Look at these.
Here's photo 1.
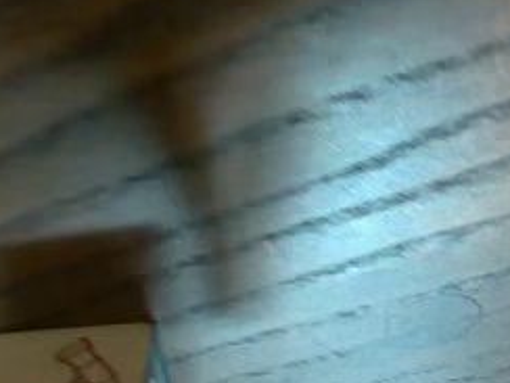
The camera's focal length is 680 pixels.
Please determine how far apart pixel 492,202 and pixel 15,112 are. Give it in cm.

6.5cm.

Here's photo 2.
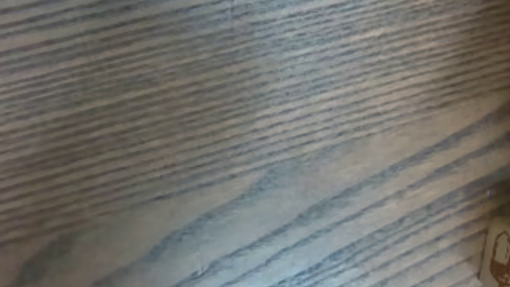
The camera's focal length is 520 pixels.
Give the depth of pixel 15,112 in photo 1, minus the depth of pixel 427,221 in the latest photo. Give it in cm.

-11.1cm.

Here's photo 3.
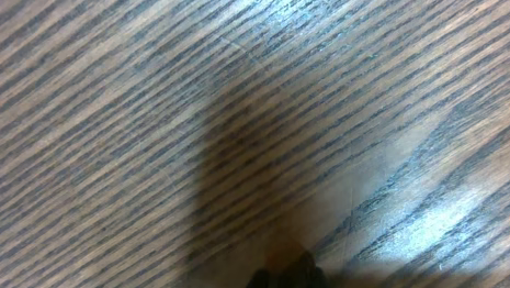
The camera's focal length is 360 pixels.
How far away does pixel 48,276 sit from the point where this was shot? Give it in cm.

9.9cm.

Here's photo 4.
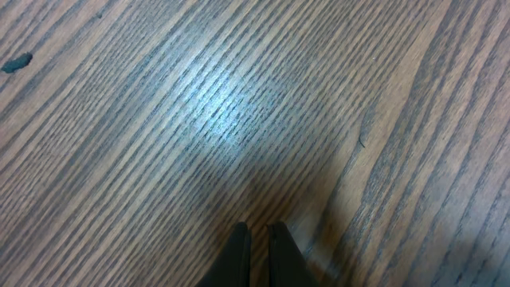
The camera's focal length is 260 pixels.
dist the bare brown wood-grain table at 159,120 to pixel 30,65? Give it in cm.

6.0cm.

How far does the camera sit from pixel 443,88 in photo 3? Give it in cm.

8.2cm.

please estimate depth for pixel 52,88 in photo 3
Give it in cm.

8.9cm.

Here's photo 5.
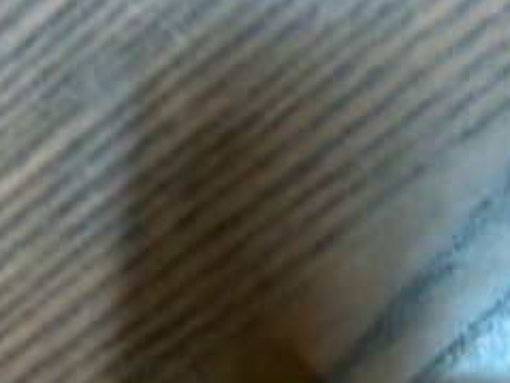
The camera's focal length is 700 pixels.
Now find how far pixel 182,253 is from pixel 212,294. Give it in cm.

0.7cm.

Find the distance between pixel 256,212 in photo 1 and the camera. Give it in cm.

9.6cm.

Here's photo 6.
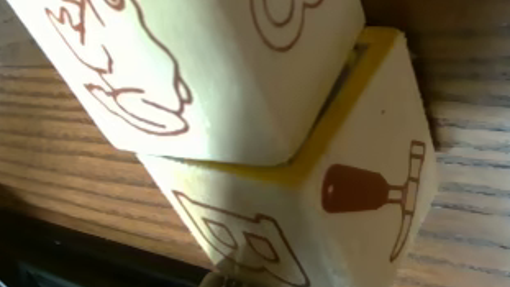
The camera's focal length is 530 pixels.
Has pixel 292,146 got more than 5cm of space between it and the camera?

Yep.

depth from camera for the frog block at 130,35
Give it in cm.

5.4cm.

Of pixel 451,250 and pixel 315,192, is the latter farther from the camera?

Nope.

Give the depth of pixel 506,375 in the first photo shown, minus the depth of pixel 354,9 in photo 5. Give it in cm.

3.1cm.

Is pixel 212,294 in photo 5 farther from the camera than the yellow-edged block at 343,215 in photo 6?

Yep.

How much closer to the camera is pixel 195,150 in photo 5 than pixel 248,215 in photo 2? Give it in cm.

10.0cm.

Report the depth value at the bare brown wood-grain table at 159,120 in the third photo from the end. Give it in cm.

10.9cm.

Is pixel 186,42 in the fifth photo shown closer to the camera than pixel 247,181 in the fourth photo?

Yep.

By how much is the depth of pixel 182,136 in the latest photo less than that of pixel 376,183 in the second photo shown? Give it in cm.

12.8cm.

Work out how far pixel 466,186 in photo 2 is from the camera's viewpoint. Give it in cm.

19.6cm.

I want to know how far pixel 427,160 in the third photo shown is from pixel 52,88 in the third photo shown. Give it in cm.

9.3cm.

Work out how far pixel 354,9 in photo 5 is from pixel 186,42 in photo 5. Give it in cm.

2.1cm.

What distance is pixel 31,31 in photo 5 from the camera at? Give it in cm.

8.7cm.

